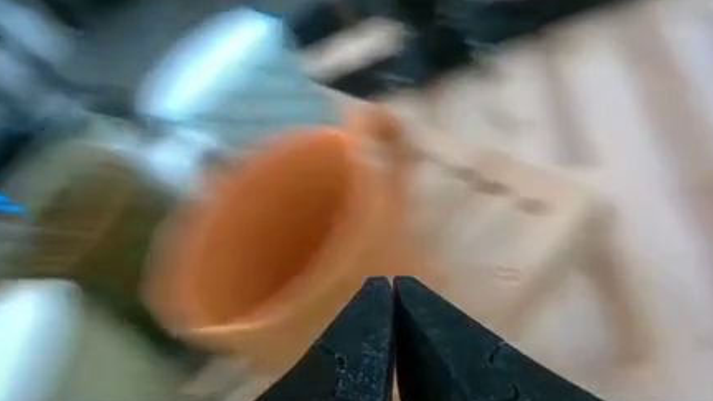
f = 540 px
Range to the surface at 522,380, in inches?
Approx. 2.5 inches
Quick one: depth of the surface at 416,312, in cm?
Approx. 8.7 centimetres
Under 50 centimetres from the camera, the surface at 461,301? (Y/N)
Y
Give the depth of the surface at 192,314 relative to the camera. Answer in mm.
Approx. 171 millimetres
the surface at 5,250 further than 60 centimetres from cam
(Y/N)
N
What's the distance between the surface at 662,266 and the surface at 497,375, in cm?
Approx. 37.1 centimetres
